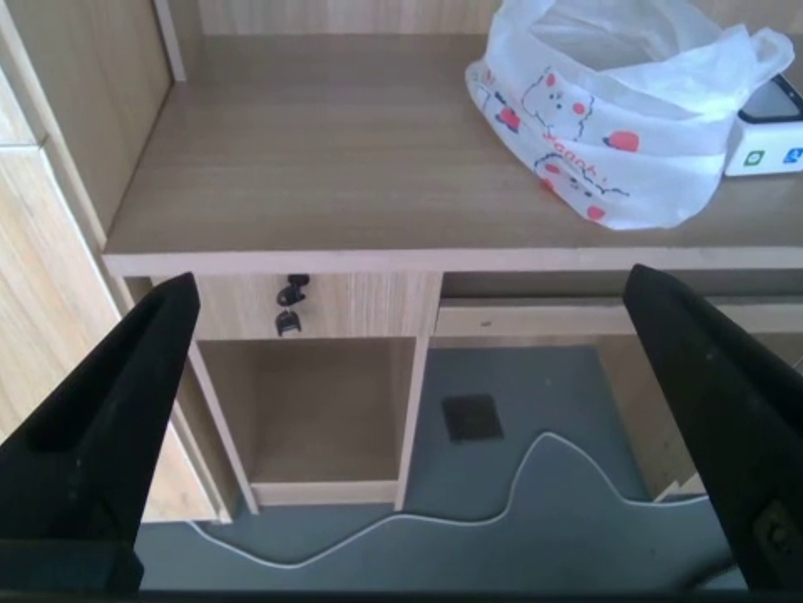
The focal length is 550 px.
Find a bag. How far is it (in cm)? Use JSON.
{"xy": [626, 109], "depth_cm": 44.9}
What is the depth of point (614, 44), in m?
0.613
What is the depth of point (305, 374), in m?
1.026
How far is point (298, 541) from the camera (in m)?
0.950
